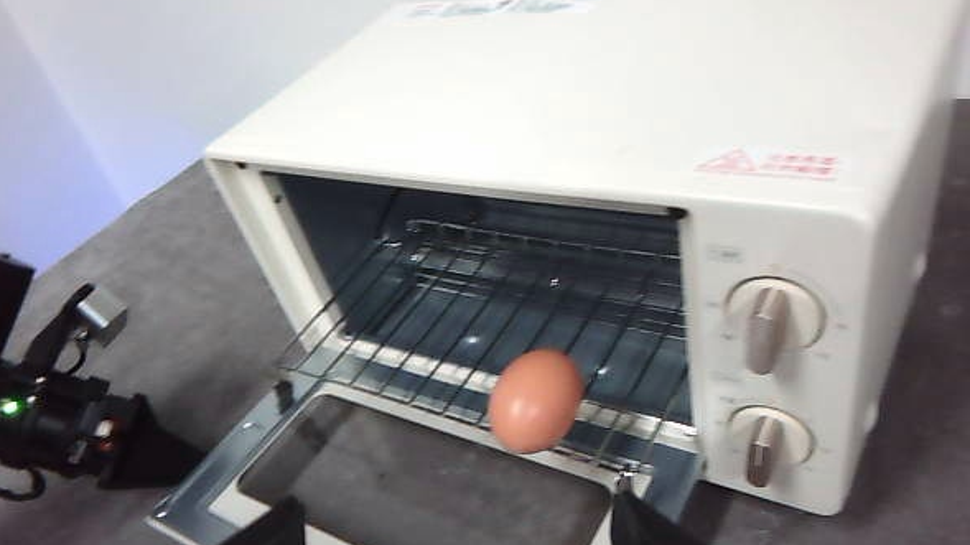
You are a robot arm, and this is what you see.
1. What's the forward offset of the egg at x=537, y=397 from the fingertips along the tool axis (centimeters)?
24.3
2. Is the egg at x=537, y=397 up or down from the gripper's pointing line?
down
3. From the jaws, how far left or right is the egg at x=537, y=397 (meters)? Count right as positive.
0.042
